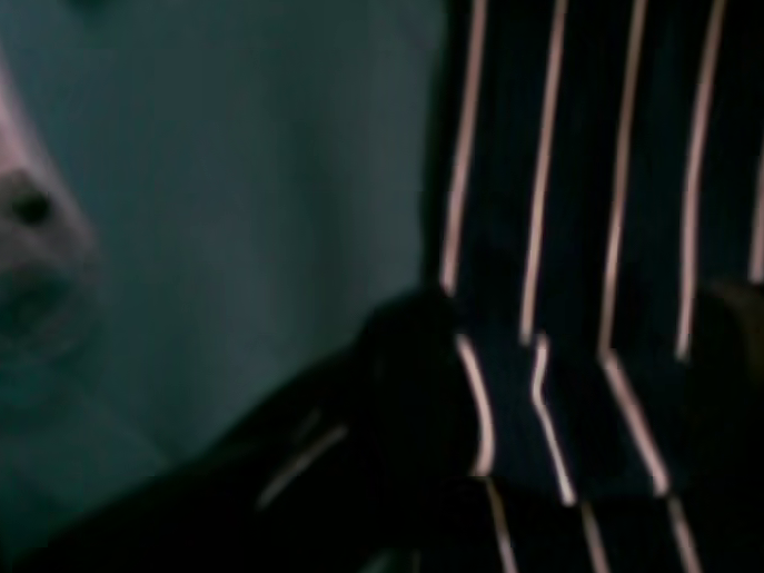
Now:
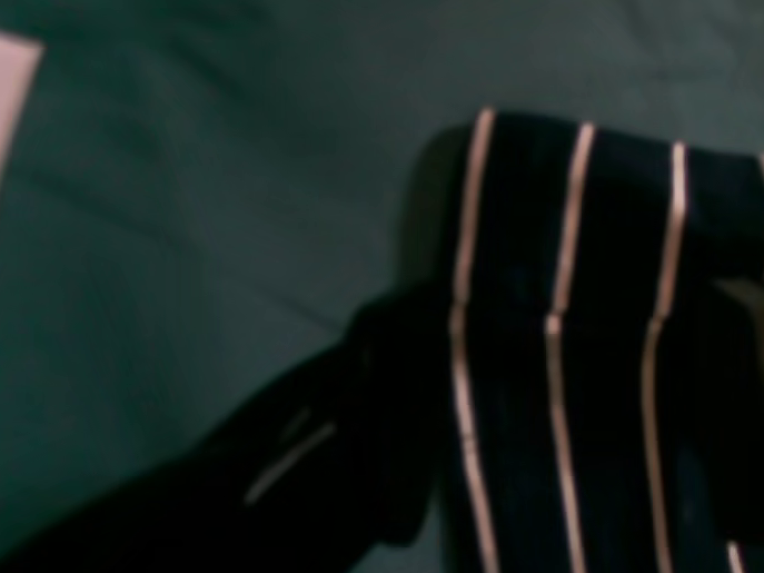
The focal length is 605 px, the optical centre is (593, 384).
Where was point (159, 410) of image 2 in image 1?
[305, 103]
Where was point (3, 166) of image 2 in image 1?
out of view
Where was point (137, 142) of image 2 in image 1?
out of view
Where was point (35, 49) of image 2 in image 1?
out of view
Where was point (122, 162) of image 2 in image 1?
out of view
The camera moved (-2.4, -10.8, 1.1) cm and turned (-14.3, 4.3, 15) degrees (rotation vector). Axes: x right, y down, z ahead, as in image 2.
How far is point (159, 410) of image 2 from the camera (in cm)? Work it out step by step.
Same point in image 1: (305, 103)
Lens distortion: small
With the camera's turn undone = (305, 103) rotated by (14.3, -4.3, -15) degrees = (98, -12)
Shift in y = -12 − 410 = -422 px
Pixels from centre = -12 − 384 = -396 px
Depth = (focal length × move down − pixels from centre × move ahead) ÷ shift = (605 × (-10.8) − (-396) × 1.1) ÷ (-422) = (-6534 − (-435.6)) ÷ (-422) = -6098.4 ÷ (-422) = 14.5 cm
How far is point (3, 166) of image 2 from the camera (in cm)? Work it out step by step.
Same point in image 1: out of view, so can't triangulate
Depth ≈ 13.4 cm
